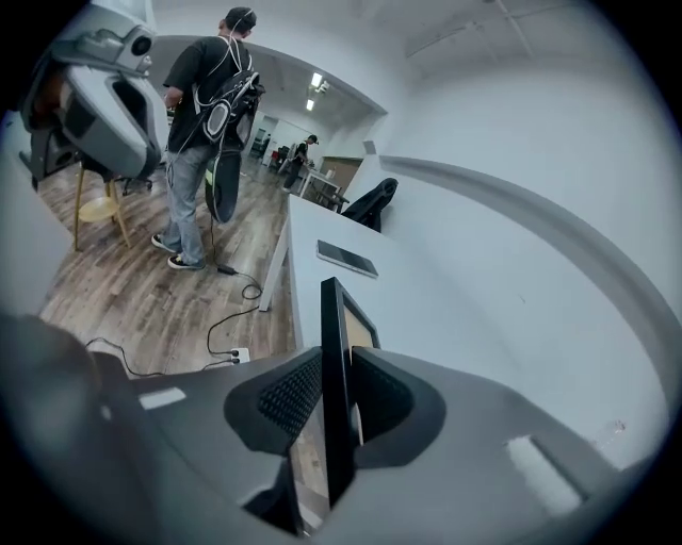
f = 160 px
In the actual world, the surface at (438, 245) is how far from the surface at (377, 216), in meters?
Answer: 0.725 meters or so.
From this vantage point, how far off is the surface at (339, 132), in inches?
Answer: Around 178.2 inches.
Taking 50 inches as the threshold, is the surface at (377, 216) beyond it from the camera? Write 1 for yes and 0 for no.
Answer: 1
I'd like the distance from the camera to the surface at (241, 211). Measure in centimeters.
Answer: The depth is 191.1 centimeters.
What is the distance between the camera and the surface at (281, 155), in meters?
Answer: Roughly 4.670 meters from the viewpoint.
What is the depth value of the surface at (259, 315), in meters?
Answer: Depth: 0.968 meters.
